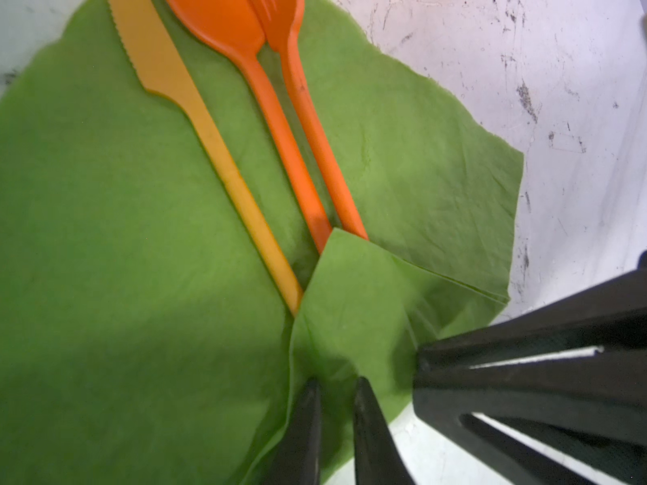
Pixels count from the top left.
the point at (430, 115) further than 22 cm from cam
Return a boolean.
false
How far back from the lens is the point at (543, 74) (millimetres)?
about 199 mm
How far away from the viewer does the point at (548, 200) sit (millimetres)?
about 178 mm
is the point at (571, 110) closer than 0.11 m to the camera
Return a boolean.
false
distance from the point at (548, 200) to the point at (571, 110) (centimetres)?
about 9.3 cm
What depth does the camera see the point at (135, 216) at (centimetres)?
about 8.5 cm
